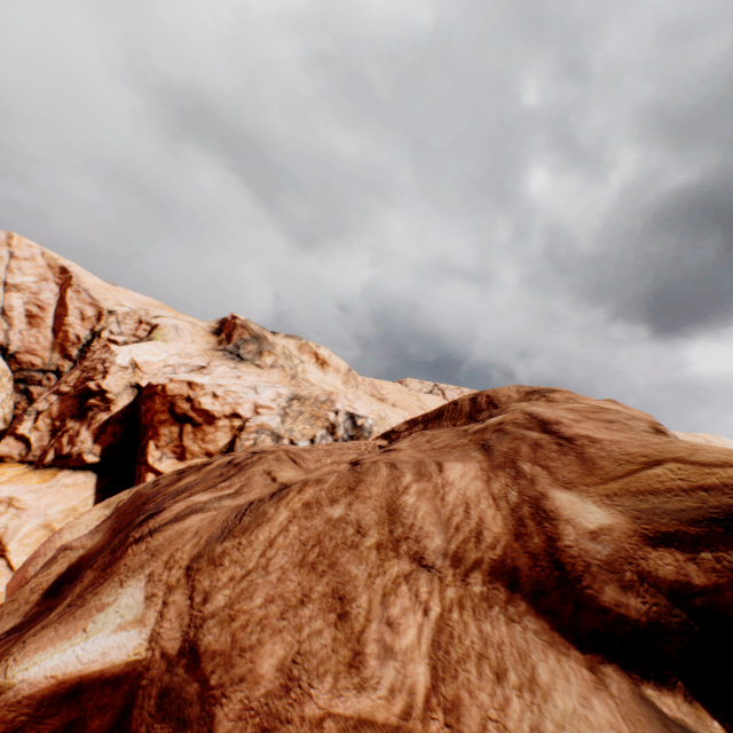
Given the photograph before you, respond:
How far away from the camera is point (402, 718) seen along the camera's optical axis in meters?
3.38

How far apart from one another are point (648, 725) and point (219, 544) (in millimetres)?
5176

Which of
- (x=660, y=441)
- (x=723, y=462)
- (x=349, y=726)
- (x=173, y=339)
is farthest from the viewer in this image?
(x=173, y=339)

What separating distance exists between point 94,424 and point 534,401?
26.9m

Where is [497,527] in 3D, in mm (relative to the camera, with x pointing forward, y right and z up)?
(5199, 1860, -2283)

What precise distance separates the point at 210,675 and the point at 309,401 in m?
23.9

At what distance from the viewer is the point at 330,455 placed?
9727mm

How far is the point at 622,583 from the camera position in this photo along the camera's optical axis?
437 cm

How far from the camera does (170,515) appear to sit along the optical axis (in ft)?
20.4

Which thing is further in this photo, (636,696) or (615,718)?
(636,696)

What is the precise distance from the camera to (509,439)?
7762 mm

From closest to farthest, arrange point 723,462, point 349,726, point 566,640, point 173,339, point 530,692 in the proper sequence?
point 349,726 → point 530,692 → point 566,640 → point 723,462 → point 173,339

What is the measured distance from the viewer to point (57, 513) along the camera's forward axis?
2159 centimetres

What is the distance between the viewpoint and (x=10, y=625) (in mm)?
7305

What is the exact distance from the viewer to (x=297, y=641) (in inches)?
157

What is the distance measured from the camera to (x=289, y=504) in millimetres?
5637

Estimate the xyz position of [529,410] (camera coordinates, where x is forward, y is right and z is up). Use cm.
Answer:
(912, 406, -110)

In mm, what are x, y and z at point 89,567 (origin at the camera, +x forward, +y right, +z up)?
(5742, -4334, -3149)

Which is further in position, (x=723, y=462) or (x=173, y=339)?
(x=173, y=339)

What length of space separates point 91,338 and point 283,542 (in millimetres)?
36707

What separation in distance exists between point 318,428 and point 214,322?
23.3m

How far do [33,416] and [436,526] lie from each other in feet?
103

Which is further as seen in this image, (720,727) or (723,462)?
(723,462)
